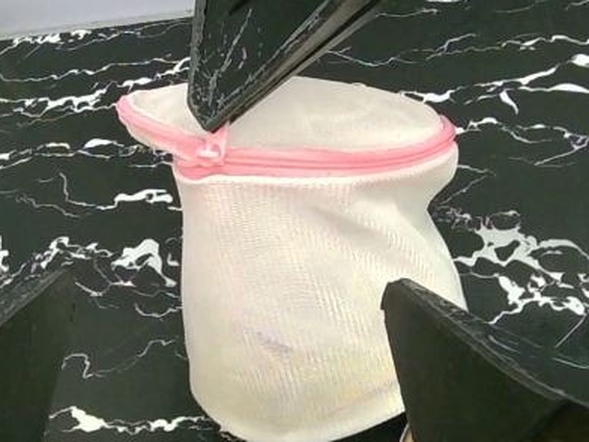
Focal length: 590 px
- end effector to the laundry bag at (307,197) axial: 0.06 m
- the laundry bag at (307,197) L/R: right
